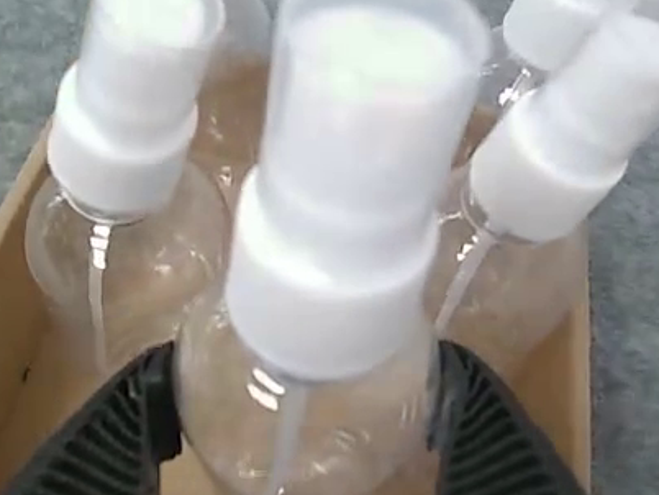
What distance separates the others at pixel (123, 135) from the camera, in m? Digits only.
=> 0.115
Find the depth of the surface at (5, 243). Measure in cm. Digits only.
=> 18.6
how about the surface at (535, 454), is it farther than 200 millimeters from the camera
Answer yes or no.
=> No
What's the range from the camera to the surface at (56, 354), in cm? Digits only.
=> 22.7
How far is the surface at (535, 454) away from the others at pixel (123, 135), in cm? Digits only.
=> 7.6
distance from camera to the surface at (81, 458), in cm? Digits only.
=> 9.9
